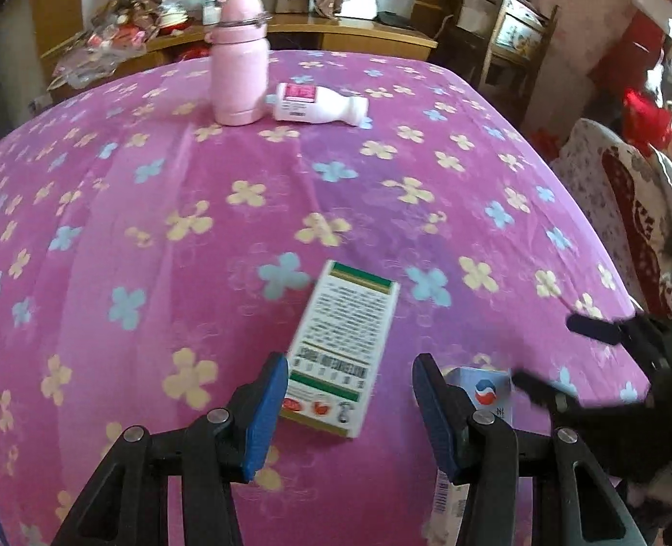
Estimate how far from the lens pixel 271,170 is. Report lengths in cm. Estimated at 28 centimetres.
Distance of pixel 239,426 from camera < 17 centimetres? Yes
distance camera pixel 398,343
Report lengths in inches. About 8 inches from the camera.
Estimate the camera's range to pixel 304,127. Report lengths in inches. The depth is 13 inches.
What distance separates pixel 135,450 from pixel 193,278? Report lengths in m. Roughly 0.16 metres in a straight line.
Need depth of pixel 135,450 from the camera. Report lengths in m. The camera is 0.06 metres from pixel 135,450.
